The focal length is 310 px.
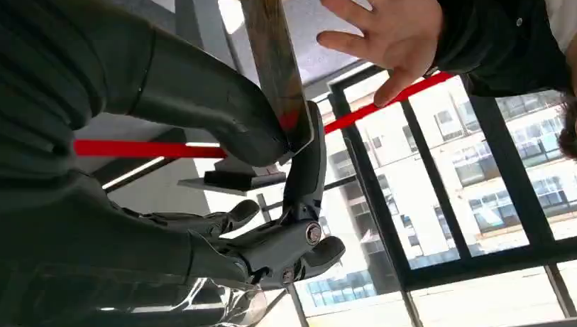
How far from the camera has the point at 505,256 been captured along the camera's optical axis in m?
2.682

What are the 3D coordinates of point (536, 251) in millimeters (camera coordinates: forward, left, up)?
(2600, -2132, -756)

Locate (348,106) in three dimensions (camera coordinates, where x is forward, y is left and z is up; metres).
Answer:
(3.490, -0.675, 0.639)

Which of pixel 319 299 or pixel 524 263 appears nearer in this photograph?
pixel 524 263

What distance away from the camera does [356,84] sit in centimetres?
344.1

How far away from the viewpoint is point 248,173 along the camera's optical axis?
117.0 centimetres

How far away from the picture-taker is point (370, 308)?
3387 mm

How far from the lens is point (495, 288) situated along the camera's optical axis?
2943mm

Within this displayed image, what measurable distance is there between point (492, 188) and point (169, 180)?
3207 millimetres

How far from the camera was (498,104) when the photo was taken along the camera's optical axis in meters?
2.783

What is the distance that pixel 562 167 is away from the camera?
8.515ft

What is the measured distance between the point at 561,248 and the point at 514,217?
39.1 cm

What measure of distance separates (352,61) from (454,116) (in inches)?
44.94

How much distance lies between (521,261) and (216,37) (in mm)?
3022

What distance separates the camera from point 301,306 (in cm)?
372.5
